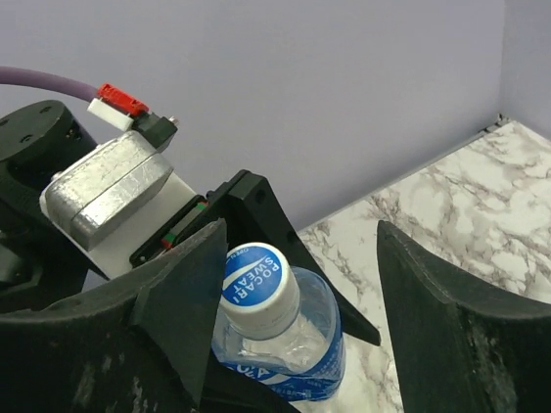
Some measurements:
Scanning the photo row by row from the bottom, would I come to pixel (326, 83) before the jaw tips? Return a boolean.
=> False.
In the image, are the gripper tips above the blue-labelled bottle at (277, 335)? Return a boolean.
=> True.
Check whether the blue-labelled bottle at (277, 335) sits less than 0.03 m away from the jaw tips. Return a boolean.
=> False
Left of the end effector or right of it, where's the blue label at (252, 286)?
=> Left.
